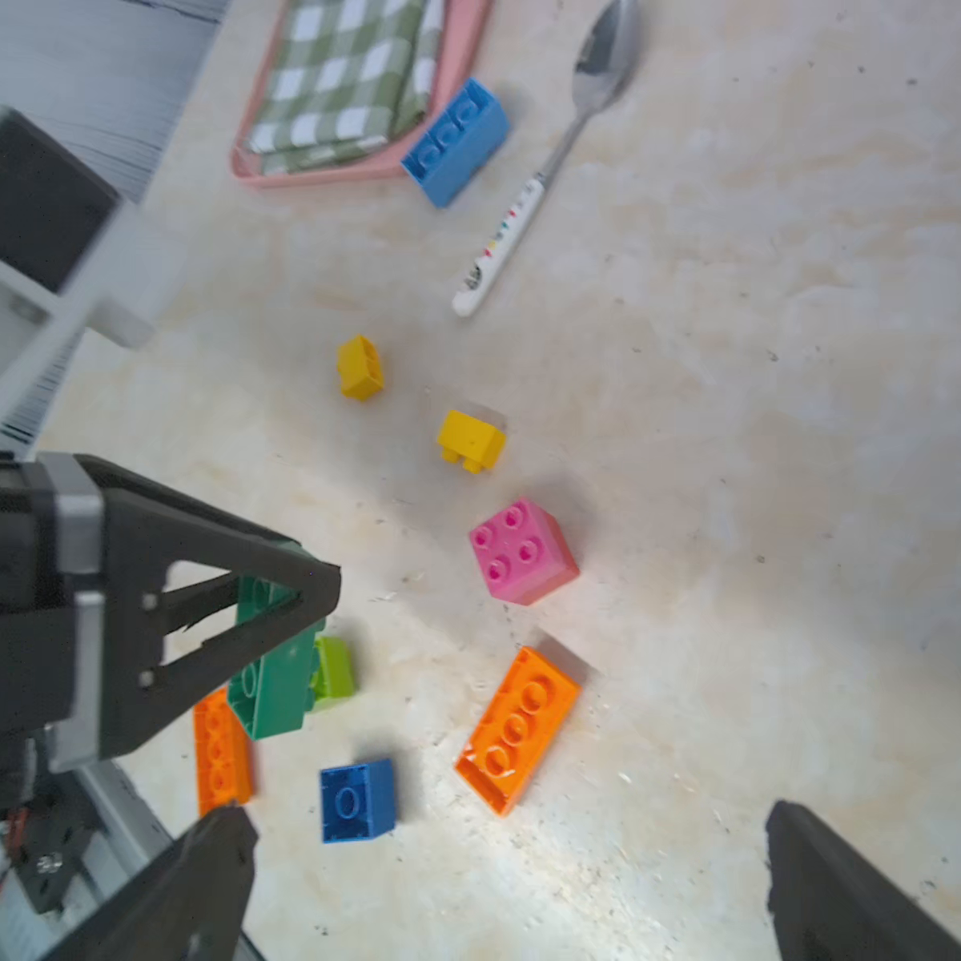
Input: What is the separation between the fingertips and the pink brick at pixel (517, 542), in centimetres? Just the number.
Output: 14.2
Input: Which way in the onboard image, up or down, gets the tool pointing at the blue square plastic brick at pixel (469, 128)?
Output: up
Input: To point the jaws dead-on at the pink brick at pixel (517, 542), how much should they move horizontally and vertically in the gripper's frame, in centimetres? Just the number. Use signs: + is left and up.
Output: [-0.2, -2.7]
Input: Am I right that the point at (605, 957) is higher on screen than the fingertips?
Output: no
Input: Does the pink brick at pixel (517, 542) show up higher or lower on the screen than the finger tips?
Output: higher
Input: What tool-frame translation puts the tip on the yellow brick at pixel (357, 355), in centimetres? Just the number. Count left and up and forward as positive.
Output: [9.5, 2.0, 26.8]
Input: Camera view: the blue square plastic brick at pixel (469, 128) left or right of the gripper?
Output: left
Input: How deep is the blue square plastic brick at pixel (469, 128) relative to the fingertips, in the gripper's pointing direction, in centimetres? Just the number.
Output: 31.2
